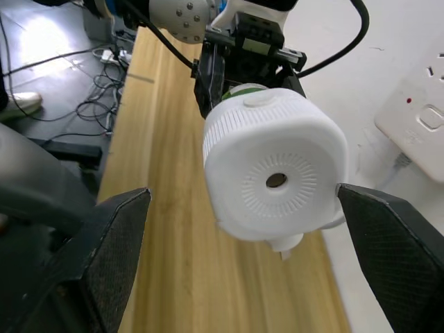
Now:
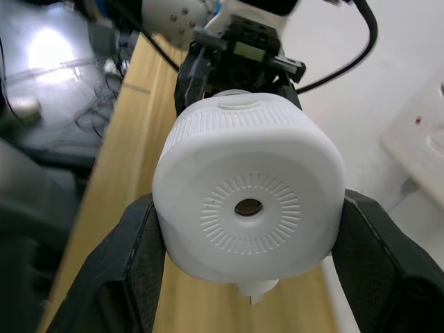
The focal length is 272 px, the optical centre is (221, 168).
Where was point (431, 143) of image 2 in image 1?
[420, 121]
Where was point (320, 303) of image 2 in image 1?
[322, 272]
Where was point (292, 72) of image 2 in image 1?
[294, 62]
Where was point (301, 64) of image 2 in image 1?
[302, 54]
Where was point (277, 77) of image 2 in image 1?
[281, 67]
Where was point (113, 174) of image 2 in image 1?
[125, 161]
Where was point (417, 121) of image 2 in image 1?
[408, 101]
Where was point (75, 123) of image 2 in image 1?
[76, 113]
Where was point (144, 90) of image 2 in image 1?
[148, 79]
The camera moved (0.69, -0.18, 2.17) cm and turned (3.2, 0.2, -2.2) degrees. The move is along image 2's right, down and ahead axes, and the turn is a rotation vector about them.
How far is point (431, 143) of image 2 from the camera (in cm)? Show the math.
In image 1: (420, 121)
Lens distortion: too large to triangulate
Depth ≈ 20.6 cm
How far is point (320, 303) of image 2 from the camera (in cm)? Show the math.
In image 1: (322, 272)
Lens distortion: small
With the camera's turn undone = (322, 272) rotated by (-3.2, -0.2, 2.2) degrees = (319, 294)
Disparity in y = 294 - 303 = -9 px, too small to triangulate
Depth ≈ 31.0 cm
